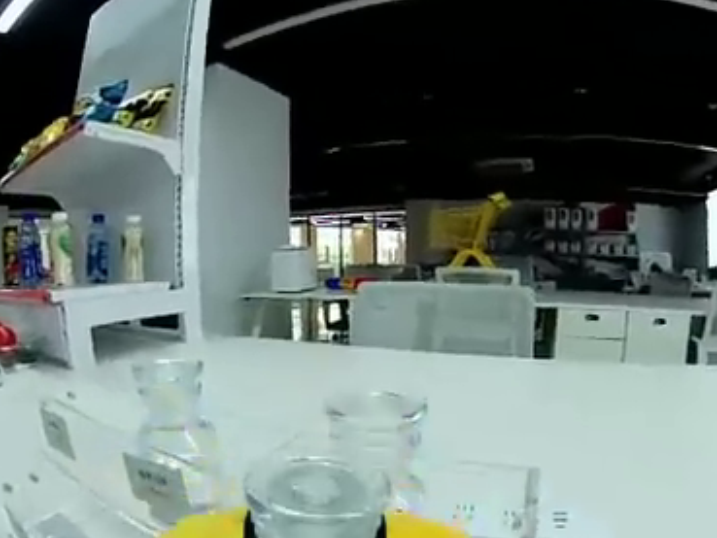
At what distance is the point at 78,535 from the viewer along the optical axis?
6.14 inches

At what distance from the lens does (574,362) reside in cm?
79.3

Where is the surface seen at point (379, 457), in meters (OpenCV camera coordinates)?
(0.009, 0.067, 0.136)

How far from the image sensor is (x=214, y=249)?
283.2 centimetres

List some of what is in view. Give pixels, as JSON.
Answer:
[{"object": "acrylic rack", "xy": [98, 517]}]

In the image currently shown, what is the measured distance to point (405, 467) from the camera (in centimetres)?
13.7

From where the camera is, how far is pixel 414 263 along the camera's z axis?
5148mm

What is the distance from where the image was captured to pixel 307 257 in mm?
2769

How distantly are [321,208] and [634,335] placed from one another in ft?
14.835

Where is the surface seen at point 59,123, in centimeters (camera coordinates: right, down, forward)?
(-86.0, -46.4, 92.0)

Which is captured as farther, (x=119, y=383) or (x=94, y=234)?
(x=94, y=234)

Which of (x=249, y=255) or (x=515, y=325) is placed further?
(x=249, y=255)

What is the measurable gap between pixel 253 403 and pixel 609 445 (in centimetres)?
49.7

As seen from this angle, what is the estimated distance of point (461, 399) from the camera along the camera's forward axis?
59.8 centimetres

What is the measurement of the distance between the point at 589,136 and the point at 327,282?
3737mm

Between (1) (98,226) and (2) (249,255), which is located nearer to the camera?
(1) (98,226)

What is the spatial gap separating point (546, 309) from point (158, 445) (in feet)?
7.540

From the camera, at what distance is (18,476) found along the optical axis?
270 millimetres
